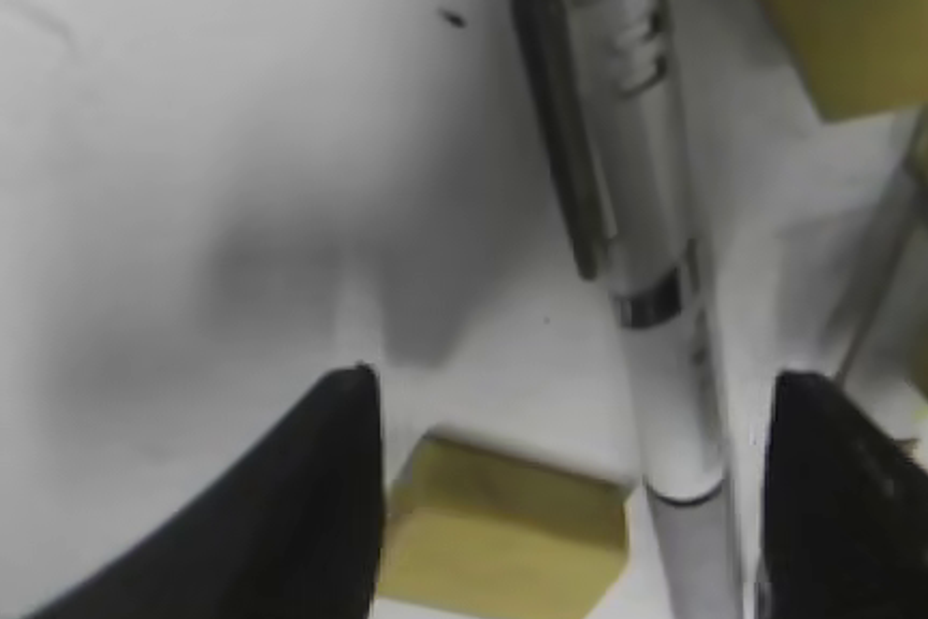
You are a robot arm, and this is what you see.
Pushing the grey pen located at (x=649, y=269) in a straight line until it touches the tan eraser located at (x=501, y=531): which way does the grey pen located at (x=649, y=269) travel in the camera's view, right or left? Left.
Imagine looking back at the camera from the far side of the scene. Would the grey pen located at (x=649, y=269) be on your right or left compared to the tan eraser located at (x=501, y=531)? Left.
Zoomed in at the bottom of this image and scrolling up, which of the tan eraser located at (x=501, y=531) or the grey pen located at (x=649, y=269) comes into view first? The tan eraser.
